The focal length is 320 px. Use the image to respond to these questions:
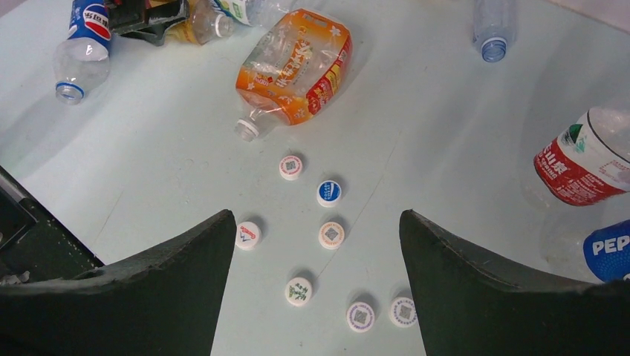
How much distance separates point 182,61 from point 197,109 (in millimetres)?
94

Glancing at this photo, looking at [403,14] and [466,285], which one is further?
[403,14]

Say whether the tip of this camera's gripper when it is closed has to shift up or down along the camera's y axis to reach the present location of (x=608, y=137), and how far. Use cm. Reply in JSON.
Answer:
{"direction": "up", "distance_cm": 5.3}

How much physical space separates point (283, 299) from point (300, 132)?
209mm

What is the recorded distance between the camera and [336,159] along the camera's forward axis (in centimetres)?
41.0

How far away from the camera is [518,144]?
0.412 m

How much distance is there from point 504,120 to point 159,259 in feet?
1.509

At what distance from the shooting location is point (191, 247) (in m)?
0.101

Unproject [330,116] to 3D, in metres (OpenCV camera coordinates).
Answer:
(0.017, -0.085, 0.436)

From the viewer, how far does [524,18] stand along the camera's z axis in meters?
0.500

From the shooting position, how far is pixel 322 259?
361 mm

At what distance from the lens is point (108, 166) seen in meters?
0.414

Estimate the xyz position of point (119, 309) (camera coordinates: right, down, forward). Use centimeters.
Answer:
(-4.1, 2.7, 6.5)

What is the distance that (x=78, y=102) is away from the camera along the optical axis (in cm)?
44.3

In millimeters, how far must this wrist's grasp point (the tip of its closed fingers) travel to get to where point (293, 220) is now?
235

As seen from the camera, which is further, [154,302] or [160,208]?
[160,208]

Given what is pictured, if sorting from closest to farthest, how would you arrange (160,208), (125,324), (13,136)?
(125,324) < (160,208) < (13,136)

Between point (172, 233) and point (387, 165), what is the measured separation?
10.80 inches

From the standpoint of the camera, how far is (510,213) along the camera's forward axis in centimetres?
37.7

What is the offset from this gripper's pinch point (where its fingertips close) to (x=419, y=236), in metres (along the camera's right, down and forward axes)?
(0.038, 0.004, -0.031)

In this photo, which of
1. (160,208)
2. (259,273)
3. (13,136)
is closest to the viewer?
(259,273)

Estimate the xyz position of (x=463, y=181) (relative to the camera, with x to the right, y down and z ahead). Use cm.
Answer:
(18.1, 0.4, 39.4)

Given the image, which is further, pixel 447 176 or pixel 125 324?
pixel 447 176

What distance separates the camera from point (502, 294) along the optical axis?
0.064 meters

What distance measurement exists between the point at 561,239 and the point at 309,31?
391 mm

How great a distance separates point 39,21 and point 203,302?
25.88 inches

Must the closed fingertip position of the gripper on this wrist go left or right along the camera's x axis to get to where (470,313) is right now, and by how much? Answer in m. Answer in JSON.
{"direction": "right", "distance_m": 0.038}
